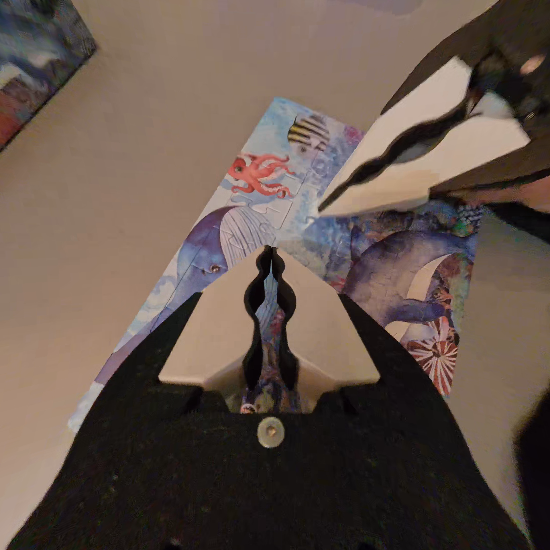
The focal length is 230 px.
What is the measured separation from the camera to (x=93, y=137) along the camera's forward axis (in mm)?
190

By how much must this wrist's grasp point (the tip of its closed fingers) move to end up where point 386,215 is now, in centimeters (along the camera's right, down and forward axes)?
(9.4, -3.6, 4.2)

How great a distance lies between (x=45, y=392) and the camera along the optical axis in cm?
13.6

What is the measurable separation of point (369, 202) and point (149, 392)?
5.58 inches

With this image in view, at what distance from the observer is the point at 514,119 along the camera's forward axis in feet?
0.39

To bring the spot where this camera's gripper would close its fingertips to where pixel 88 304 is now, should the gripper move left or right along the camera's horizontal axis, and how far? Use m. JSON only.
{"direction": "left", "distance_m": 0.124}

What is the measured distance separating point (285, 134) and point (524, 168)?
6.62 inches

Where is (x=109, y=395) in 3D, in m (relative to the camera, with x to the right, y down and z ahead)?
(-0.044, 0.032, 0.061)

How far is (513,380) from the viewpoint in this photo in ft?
0.55

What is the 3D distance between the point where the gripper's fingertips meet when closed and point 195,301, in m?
0.07

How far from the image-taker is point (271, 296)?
6.52 inches

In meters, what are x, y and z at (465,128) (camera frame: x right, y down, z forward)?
(0.095, -0.073, 0.116)

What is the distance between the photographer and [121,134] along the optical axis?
19.3 centimetres

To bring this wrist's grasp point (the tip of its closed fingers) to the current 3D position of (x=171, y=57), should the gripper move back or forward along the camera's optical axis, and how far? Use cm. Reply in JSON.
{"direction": "forward", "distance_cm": 7.2}

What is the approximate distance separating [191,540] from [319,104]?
287 mm

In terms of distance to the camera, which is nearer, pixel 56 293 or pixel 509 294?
pixel 56 293

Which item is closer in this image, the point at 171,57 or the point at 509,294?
the point at 509,294

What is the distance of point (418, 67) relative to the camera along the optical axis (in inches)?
5.09

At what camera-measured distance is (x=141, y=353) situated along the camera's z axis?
0.235 ft

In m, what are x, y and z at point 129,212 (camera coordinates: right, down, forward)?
(-0.110, -0.047, 0.174)

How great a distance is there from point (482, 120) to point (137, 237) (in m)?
0.21

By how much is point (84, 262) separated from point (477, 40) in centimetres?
26.2

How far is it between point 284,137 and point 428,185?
5.43 inches

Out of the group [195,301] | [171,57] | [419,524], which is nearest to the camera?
[419,524]

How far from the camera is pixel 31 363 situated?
5.51 inches

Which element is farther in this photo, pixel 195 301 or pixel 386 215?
pixel 386 215

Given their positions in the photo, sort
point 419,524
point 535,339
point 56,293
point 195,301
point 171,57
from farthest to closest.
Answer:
1. point 171,57
2. point 535,339
3. point 56,293
4. point 195,301
5. point 419,524
